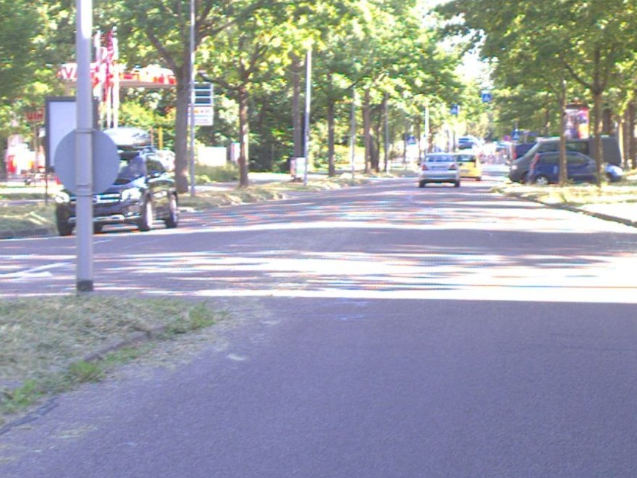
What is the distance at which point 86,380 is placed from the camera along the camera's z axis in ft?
51.0

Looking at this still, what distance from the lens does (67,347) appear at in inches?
679

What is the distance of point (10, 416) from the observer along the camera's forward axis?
13726 mm

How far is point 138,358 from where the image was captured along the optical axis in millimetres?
17366

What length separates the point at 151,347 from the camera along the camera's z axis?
1802 centimetres

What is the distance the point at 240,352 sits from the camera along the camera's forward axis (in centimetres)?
1814
